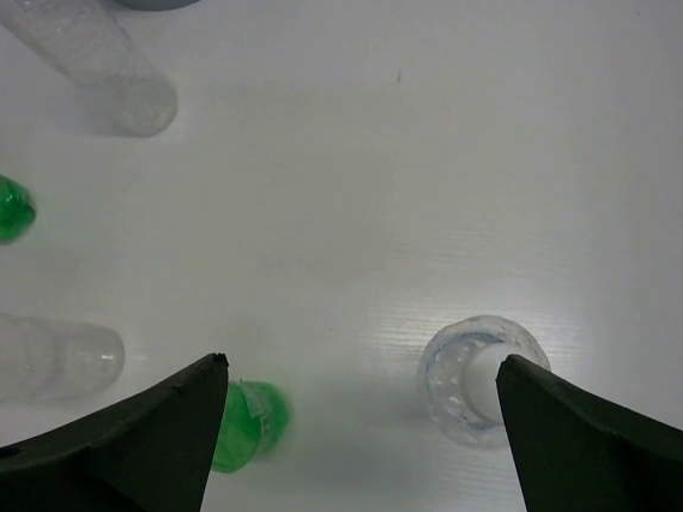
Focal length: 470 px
How much does the wrist need to advance for the fingertips to be even with the green bottle at (6, 210)?
26.2 centimeters
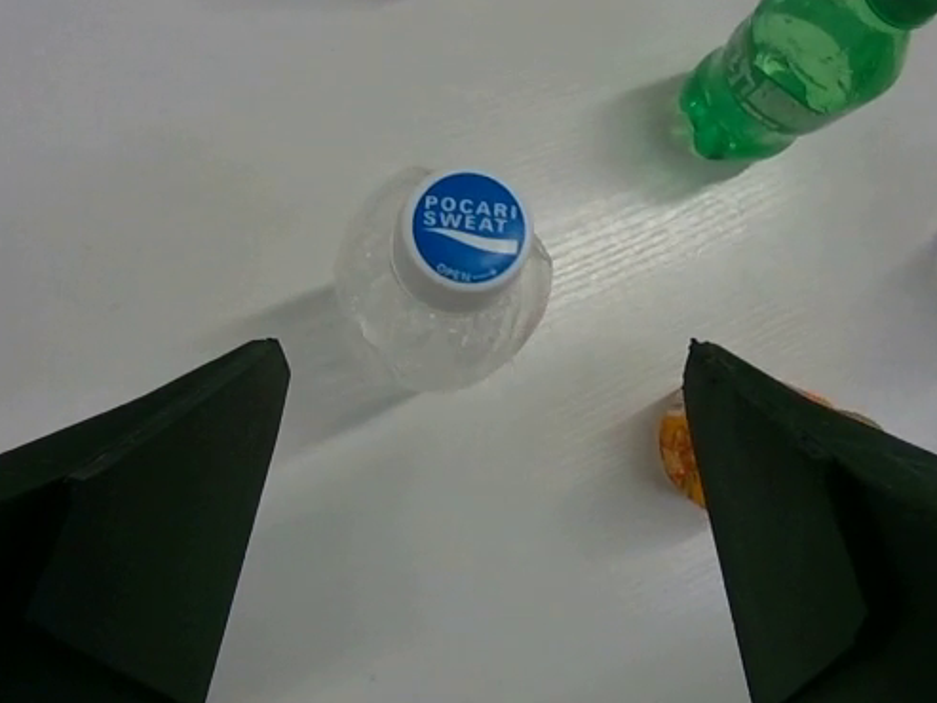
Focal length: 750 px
How much does the wrist need to advance for the fingertips to be even with the green bottle?
17.2 centimeters
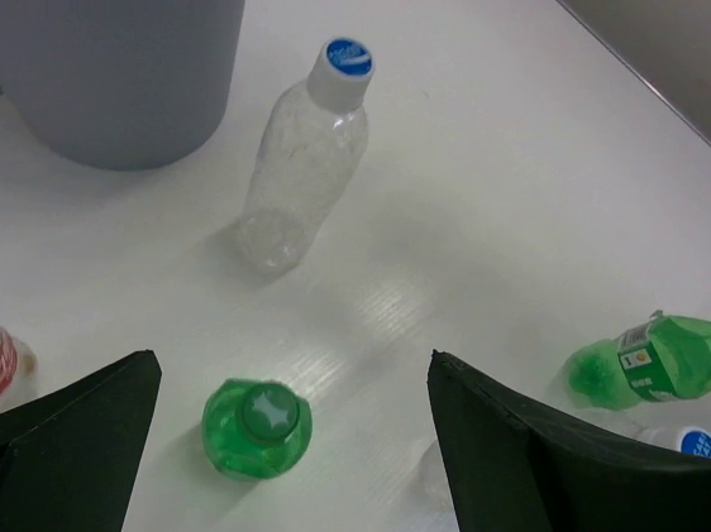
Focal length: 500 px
How much does the wrist need to advance for the fingertips to be even with the green bottle at (257, 422)?
2.5 centimeters
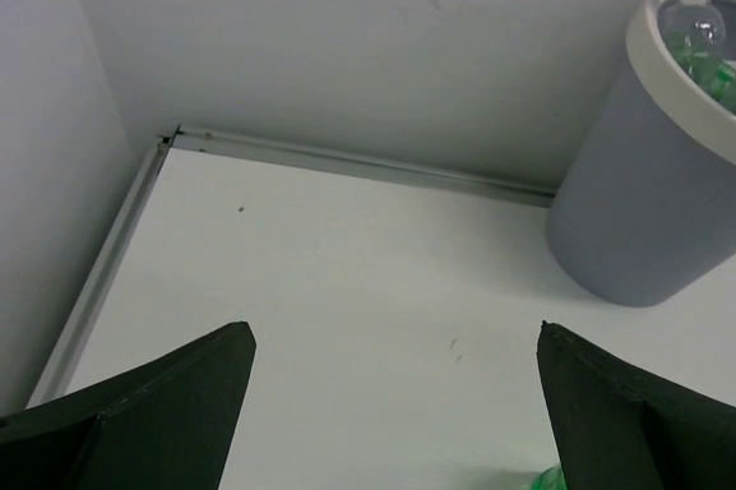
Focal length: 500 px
How much does the wrist need to advance for the fingertips to be even with the bin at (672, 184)?
25.7 centimeters
